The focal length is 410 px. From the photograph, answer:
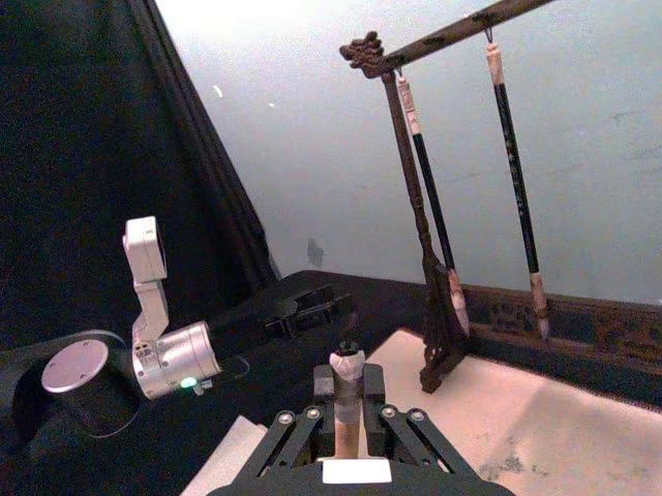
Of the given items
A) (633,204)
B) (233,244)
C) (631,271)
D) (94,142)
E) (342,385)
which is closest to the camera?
(342,385)

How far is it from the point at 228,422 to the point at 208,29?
750mm

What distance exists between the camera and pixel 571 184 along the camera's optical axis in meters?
0.455

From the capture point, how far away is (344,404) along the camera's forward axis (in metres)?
0.154

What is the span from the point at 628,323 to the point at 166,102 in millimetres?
974

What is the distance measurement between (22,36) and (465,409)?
1.012 m

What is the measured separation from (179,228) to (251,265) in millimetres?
199

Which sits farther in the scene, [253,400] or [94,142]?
[94,142]

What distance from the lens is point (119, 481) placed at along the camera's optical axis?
0.488 m

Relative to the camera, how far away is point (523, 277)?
55.5 cm

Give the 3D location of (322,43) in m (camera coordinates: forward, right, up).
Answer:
(0.631, -0.010, 0.319)

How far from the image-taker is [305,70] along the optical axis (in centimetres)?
68.4

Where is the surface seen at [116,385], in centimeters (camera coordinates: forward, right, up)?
(38.3, -20.1, -13.0)

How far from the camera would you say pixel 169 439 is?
532mm

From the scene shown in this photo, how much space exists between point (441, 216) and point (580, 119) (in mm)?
190

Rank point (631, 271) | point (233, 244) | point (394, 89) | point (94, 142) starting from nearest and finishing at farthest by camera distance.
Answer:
1. point (394, 89)
2. point (631, 271)
3. point (94, 142)
4. point (233, 244)

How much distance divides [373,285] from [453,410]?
0.368 meters

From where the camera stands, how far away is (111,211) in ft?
2.899

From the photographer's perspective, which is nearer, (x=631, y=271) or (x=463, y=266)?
(x=631, y=271)

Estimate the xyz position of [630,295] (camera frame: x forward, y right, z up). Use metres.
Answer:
(0.460, 0.344, -0.053)

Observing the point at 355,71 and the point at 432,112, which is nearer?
the point at 432,112

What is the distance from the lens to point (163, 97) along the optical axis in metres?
0.949

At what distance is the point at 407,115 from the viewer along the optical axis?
36.3 cm
